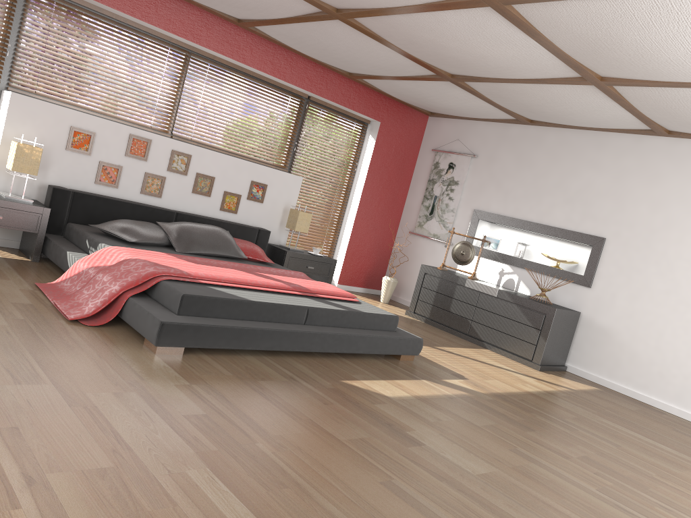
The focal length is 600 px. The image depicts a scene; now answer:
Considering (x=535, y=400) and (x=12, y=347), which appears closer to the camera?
(x=12, y=347)

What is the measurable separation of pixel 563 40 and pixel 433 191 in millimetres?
3824

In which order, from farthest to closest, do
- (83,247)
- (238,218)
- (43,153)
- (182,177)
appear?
1. (238,218)
2. (182,177)
3. (43,153)
4. (83,247)

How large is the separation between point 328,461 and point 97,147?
376 cm

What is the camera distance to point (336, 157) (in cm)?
715

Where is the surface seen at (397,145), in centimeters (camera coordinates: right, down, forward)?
(65, -142, 749)

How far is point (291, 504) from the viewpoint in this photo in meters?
2.01

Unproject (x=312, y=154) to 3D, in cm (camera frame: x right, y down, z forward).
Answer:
(-38, -122, 697)

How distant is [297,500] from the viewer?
205 cm

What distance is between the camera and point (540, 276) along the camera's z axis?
20.7 feet

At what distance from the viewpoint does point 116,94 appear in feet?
17.5

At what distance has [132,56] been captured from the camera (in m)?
5.34

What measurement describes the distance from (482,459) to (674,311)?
3362 millimetres

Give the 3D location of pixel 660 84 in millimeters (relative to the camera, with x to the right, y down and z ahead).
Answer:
(2139, -1186, 4067)

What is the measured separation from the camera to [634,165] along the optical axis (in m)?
5.76

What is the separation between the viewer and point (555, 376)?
5544 mm

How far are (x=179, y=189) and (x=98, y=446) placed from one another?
153 inches

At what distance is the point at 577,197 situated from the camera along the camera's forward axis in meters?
6.13

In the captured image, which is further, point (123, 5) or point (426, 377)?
point (123, 5)

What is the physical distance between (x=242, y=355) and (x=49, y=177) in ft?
8.38

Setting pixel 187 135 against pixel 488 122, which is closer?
pixel 187 135

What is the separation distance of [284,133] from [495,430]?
167 inches

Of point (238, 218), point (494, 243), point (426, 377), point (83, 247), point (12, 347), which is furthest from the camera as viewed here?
point (494, 243)
